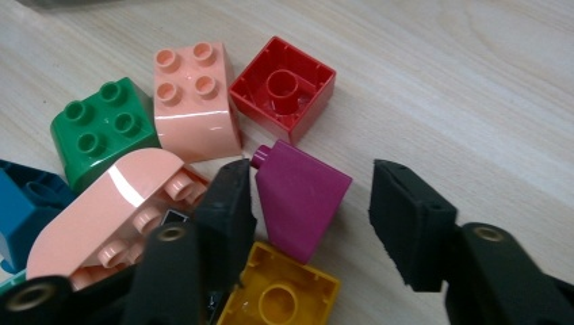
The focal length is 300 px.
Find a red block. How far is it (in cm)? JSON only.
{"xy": [283, 85], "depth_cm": 12.9}
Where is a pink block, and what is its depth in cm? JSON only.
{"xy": [196, 118], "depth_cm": 12.0}
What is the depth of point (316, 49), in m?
0.147
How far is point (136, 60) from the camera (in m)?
0.153
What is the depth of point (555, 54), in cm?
13.6
